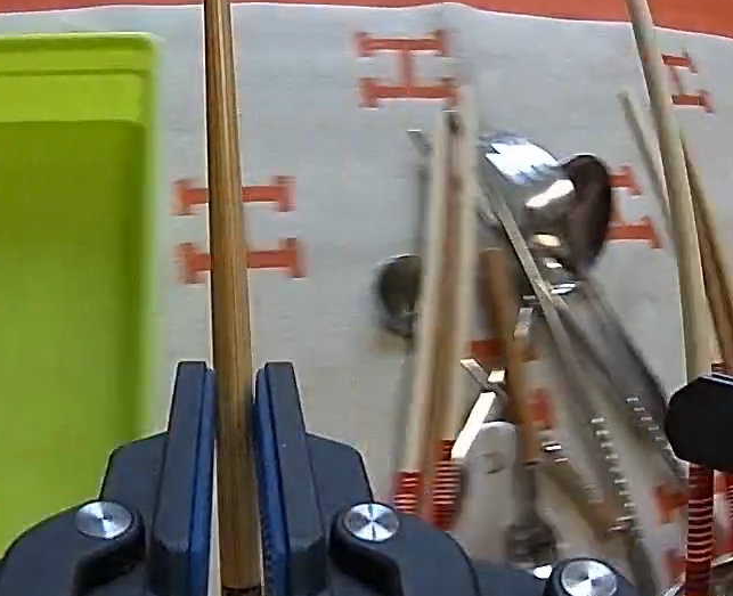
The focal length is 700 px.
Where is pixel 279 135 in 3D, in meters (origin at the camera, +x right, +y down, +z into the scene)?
(-0.035, -0.068, 0.285)

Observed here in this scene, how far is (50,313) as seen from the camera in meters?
0.231

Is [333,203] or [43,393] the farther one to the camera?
[333,203]

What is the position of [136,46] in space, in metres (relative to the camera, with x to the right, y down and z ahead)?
(-0.082, -0.091, 0.233)

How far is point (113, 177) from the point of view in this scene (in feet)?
0.840

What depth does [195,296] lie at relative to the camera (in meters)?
0.250

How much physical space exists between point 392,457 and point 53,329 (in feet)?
0.423

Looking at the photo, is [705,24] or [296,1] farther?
[705,24]

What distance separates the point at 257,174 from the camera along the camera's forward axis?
0.902 ft

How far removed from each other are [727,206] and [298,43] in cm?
24.1

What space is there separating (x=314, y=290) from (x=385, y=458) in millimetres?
68

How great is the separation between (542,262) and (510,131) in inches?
2.77

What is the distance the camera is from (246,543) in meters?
0.111

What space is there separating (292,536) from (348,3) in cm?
29.6

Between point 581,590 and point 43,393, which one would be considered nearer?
point 581,590

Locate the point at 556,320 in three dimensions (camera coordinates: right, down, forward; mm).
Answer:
(78, 10, 278)

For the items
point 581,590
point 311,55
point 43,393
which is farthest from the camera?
point 311,55

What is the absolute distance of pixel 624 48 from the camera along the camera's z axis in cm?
36.6

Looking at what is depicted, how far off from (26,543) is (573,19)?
378 millimetres

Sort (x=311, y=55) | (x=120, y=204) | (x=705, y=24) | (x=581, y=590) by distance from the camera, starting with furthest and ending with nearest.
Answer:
(x=705, y=24) → (x=311, y=55) → (x=120, y=204) → (x=581, y=590)

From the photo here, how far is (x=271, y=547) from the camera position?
3.28 inches

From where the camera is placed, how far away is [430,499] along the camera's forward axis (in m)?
0.238

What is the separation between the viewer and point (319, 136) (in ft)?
0.951
